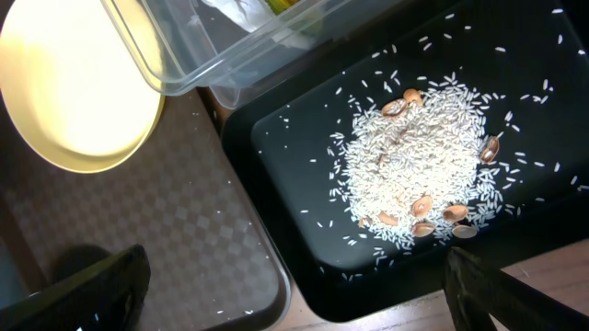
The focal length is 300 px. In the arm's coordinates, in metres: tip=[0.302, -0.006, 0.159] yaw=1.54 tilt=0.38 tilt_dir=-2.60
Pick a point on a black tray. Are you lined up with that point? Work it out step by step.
Black tray: at (287, 184)
Where the gripper would land: (334, 183)
Error right in the image ~ -0.042 m
Error up in the image ~ -0.002 m
Image right, in the arm's axes = (cos(yaw), sin(yaw)) = (cos(1.54), sin(1.54)) = (0.031, 1.000)
Image up, in the arm's axes = (-sin(yaw), cos(yaw)) = (-1.000, 0.031)
Move = error right * image right + error up * image up = -0.042 * (0.031, 1.000) + (-0.002) * (-1.000, 0.031) = (0.001, -0.042) m
Target = tip + move = (0.302, -0.006) + (0.001, -0.042) = (0.303, -0.048) m
Length of the move = sqrt(0.001**2 + (-0.042)**2) = 0.042 m
Lined up (within 0.02 m)? 0.042 >= 0.02, so no
